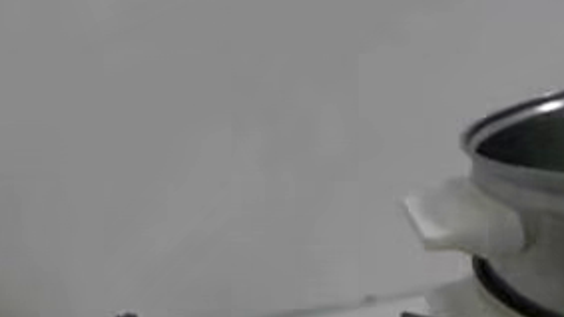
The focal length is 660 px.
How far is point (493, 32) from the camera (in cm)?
65.1
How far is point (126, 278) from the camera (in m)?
0.712
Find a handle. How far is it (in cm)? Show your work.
Position in the image: (463, 222)
Edge pixels: (423, 242), (506, 206)
Span in the image = √((506 − 423)² + (242 − 206)²) = 90 px
Real span ≈ 4.2 cm
Depth = focal length × real span / span in the image = 660 × 4.2 / 90 = 30.8 cm
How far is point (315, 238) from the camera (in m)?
0.699
